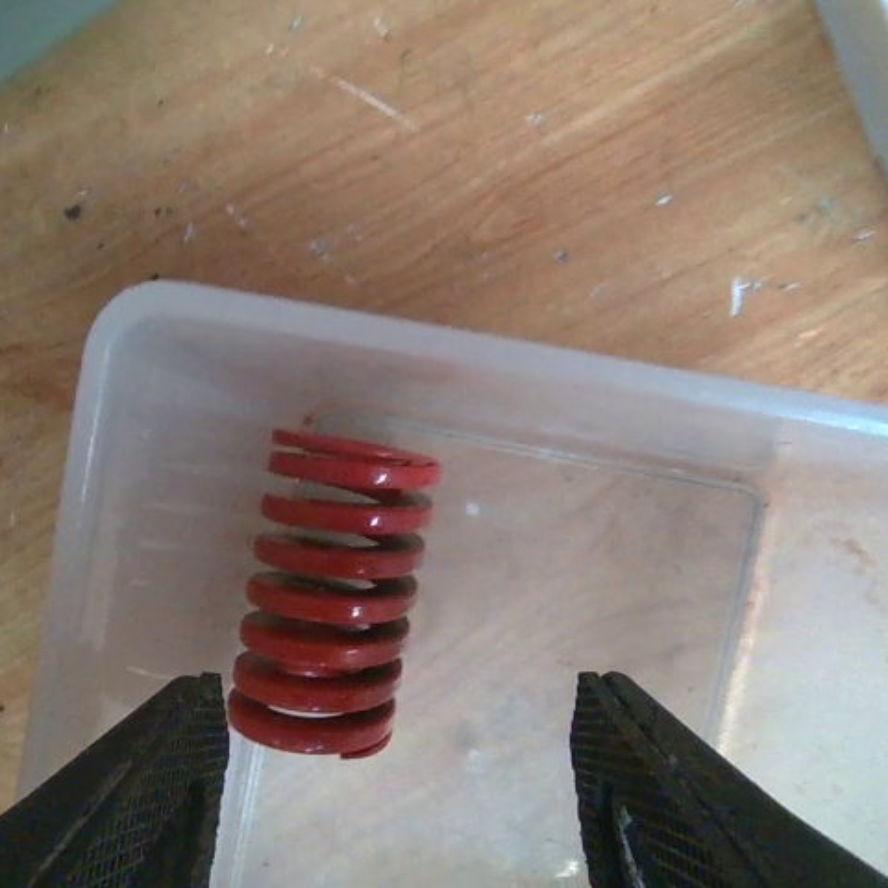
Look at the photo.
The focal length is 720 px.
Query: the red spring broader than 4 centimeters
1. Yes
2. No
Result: 2. No
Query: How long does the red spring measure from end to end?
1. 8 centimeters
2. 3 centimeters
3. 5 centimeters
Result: 3. 5 centimeters
